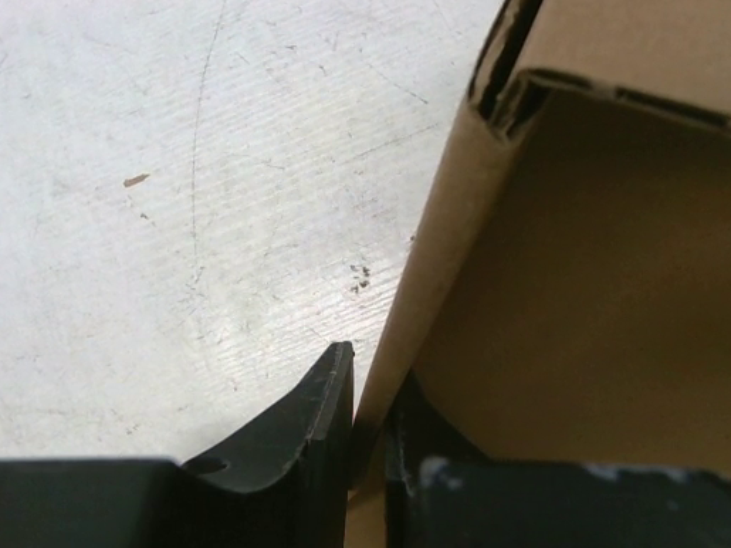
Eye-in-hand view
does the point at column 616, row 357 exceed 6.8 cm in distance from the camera yes
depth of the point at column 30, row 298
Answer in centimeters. 25.5 cm
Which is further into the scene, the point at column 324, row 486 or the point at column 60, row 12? the point at column 60, row 12
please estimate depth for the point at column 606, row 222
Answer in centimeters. 14.7 cm
